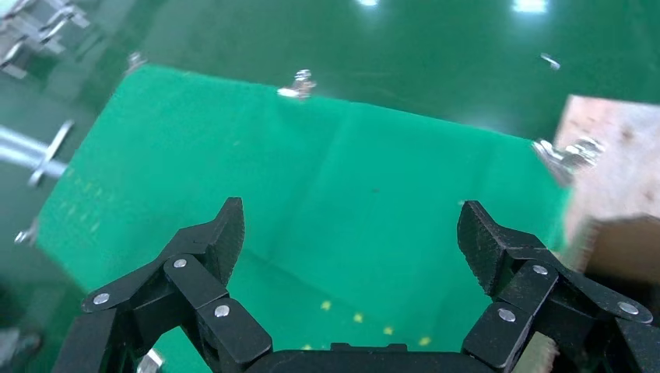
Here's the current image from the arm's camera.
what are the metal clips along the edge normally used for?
Clamping material in place

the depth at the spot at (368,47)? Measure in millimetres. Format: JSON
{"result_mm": 633}

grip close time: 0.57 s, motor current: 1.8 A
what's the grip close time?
The grip close time is 0.57 s.

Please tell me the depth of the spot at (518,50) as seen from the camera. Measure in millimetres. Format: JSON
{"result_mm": 516}

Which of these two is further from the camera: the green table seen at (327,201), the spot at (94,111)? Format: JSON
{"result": "spot at (94,111)"}

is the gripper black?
Yes, it's black.

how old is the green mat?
Can't tell its age from the photo.

